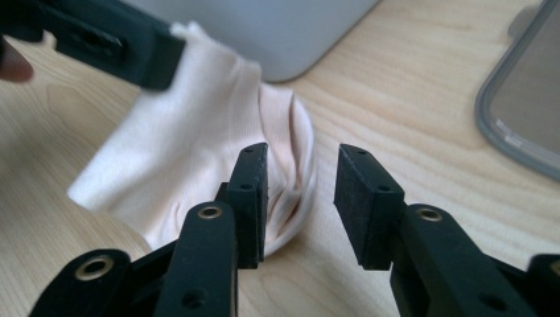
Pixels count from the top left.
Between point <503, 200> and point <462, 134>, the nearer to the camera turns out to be point <503, 200>.
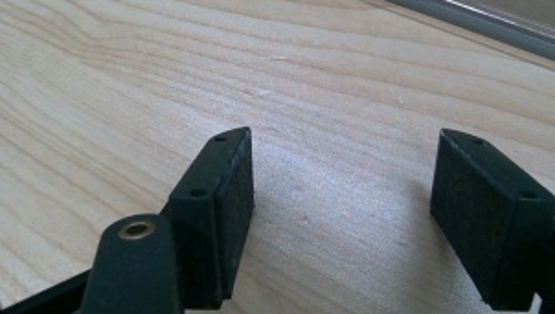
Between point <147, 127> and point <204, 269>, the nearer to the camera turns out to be point <204, 269>.
